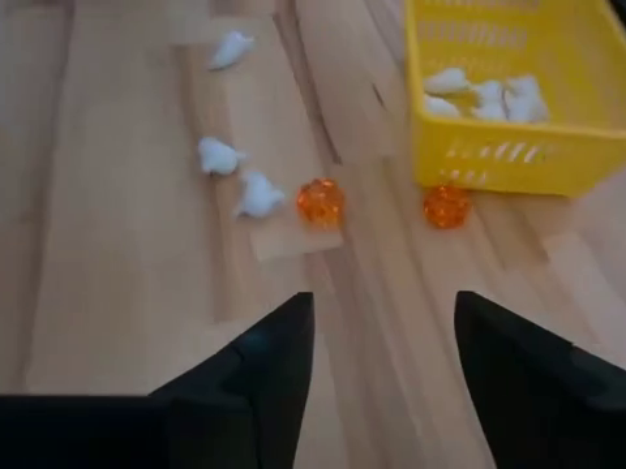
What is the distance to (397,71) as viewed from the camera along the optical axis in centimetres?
28.3

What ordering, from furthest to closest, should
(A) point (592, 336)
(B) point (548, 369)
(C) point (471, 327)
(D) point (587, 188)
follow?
1. (D) point (587, 188)
2. (A) point (592, 336)
3. (C) point (471, 327)
4. (B) point (548, 369)

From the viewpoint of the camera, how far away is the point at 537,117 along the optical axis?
0.248 meters

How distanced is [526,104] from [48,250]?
270 mm

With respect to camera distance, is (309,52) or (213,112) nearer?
(213,112)

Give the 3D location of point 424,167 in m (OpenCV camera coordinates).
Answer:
(0.056, -0.033, 0.208)

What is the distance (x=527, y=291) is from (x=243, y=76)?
211 millimetres

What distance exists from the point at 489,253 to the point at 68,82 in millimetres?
265

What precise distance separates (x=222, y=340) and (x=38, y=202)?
0.394 feet

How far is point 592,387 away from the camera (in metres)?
0.057

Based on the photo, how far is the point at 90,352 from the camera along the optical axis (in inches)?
6.93

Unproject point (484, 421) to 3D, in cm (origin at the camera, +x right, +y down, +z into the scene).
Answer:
(3.6, 3.9, 8.6)

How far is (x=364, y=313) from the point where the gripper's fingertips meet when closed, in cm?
8.0

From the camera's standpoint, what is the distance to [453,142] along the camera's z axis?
0.188 meters

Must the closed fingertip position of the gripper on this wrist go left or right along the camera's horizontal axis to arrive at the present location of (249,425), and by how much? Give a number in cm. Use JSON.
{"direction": "left", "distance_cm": 2.7}

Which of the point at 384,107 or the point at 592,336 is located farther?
the point at 384,107

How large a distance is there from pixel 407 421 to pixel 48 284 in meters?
0.163

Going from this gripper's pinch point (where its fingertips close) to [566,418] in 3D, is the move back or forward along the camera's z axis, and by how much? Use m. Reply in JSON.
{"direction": "back", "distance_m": 0.050}

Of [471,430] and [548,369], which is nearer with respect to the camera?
[548,369]

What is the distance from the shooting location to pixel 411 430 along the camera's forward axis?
6.31 inches

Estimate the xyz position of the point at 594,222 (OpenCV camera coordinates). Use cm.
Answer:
(15.2, -0.7, 21.7)

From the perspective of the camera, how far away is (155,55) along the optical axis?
285 millimetres

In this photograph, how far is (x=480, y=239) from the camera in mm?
210

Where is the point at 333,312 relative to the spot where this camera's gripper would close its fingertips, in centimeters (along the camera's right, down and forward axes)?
(-0.9, 1.5, 7.9)

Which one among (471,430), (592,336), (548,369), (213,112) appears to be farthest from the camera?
(213,112)

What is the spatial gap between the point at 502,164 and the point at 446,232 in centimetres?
4.3

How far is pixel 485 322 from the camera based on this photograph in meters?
0.084
